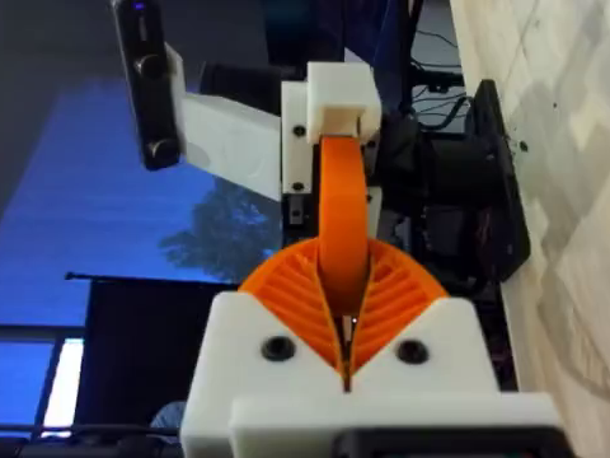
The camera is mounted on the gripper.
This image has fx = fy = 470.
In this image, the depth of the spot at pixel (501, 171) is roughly 0.41 m.
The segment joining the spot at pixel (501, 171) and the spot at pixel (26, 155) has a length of 2.87 m.
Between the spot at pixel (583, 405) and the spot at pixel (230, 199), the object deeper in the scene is the spot at pixel (230, 199).
